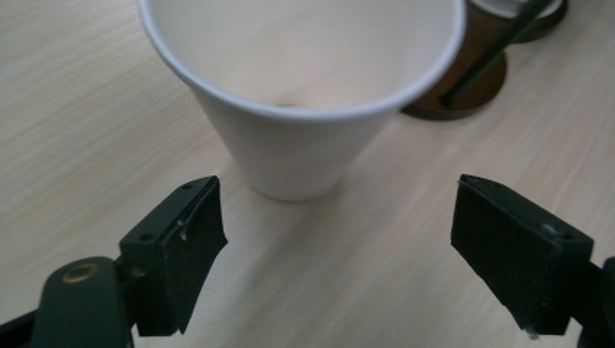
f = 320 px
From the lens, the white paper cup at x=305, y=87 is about 17.9 centimeters away.
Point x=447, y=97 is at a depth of 18.9 centimeters.
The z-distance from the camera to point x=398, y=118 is 20.2 centimeters.
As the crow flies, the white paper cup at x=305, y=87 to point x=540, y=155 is 15.8 centimeters.
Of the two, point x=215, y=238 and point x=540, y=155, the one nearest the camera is point x=215, y=238.
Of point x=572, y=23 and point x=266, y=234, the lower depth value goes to point x=266, y=234.
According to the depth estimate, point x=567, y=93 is 22.5 centimeters from the camera.
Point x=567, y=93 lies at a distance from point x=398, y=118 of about 13.3 centimeters.
